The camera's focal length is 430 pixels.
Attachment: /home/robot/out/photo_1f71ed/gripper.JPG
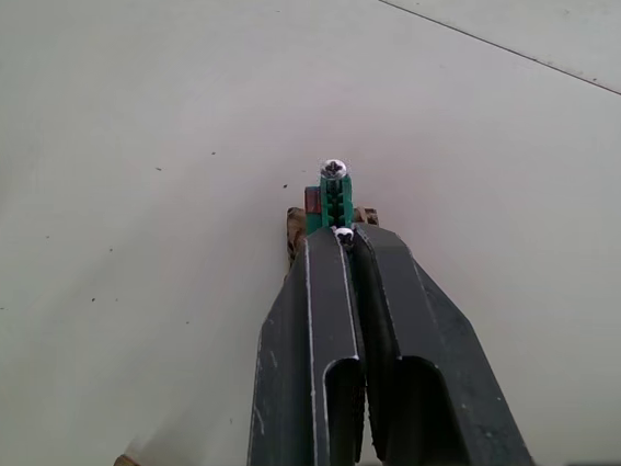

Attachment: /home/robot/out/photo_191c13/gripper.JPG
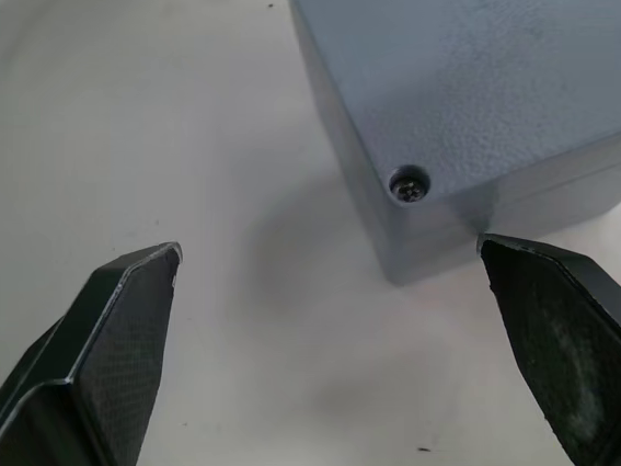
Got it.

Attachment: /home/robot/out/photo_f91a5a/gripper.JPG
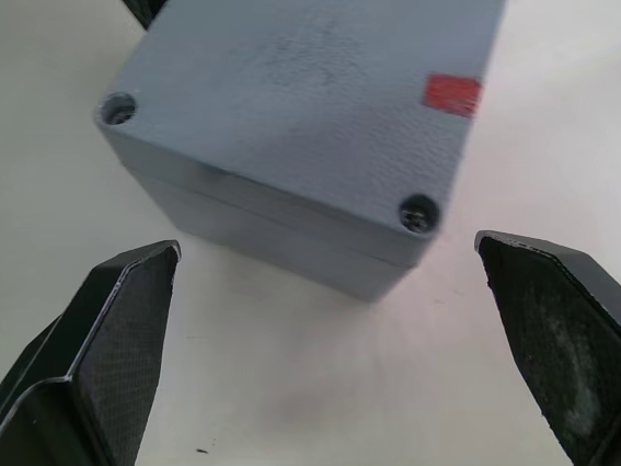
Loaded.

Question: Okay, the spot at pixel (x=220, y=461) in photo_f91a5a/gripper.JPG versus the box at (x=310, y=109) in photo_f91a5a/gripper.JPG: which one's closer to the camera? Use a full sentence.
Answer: Looking at the spot at pixel (x=220, y=461) in photo_f91a5a/gripper.JPG and the box at (x=310, y=109) in photo_f91a5a/gripper.JPG, what sits nearer the lens is the box at (x=310, y=109) in photo_f91a5a/gripper.JPG.

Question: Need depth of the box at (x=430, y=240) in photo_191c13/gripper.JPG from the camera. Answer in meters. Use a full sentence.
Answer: From the lens, the box at (x=430, y=240) in photo_191c13/gripper.JPG is about 0.103 metres away.

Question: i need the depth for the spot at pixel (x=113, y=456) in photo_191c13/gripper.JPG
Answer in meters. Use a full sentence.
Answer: Seen from the camera, the spot at pixel (x=113, y=456) in photo_191c13/gripper.JPG lies at a depth of 0.064 metres.

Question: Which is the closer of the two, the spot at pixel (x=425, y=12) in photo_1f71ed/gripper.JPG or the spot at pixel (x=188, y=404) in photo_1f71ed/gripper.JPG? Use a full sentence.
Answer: In the depth comparison of the spot at pixel (x=425, y=12) in photo_1f71ed/gripper.JPG and the spot at pixel (x=188, y=404) in photo_1f71ed/gripper.JPG, the closer one is the spot at pixel (x=188, y=404) in photo_1f71ed/gripper.JPG.

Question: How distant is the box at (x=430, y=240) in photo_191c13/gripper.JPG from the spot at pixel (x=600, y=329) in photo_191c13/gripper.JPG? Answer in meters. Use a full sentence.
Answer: The spot at pixel (x=600, y=329) in photo_191c13/gripper.JPG and the box at (x=430, y=240) in photo_191c13/gripper.JPG sit about 0.043 metres from each other.

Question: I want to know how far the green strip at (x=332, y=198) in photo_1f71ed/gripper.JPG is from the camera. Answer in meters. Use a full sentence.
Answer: The green strip at (x=332, y=198) in photo_1f71ed/gripper.JPG is at a depth of 0.106 metres.

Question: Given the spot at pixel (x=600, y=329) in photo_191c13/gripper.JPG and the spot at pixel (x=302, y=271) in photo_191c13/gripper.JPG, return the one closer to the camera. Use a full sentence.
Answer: Measured from the camera, the closer of the spot at pixel (x=600, y=329) in photo_191c13/gripper.JPG and the spot at pixel (x=302, y=271) in photo_191c13/gripper.JPG is the spot at pixel (x=600, y=329) in photo_191c13/gripper.JPG.

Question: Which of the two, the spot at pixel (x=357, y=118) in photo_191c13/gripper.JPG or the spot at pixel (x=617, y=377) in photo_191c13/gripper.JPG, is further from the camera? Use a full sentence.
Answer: Depth comparison of the spot at pixel (x=357, y=118) in photo_191c13/gripper.JPG and the spot at pixel (x=617, y=377) in photo_191c13/gripper.JPG: the farther is the spot at pixel (x=357, y=118) in photo_191c13/gripper.JPG.

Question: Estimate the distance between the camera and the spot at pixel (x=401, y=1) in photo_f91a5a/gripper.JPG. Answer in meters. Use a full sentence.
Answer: The camera is separated from the spot at pixel (x=401, y=1) in photo_f91a5a/gripper.JPG by 0.099 metres.

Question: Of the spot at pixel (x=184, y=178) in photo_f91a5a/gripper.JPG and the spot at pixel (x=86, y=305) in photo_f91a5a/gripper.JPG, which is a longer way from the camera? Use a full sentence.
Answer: Ranking the spot at pixel (x=184, y=178) in photo_f91a5a/gripper.JPG and the spot at pixel (x=86, y=305) in photo_f91a5a/gripper.JPG by depth, the farther comes out as the spot at pixel (x=184, y=178) in photo_f91a5a/gripper.JPG.

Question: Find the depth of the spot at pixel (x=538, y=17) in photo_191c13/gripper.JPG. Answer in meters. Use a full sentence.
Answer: By my estimate, the spot at pixel (x=538, y=17) in photo_191c13/gripper.JPG is 0.088 metres from the camera.

